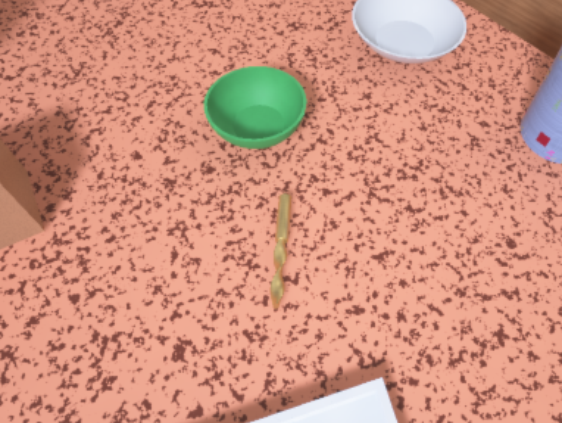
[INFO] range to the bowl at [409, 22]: 55.8 cm
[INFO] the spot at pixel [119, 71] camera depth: 53.8 cm
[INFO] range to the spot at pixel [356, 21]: 52.5 cm
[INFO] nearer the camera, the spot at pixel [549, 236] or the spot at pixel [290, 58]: The spot at pixel [549, 236]
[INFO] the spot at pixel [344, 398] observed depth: 34.5 cm
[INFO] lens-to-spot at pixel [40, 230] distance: 44.3 cm
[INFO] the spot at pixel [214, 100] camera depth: 47.7 cm
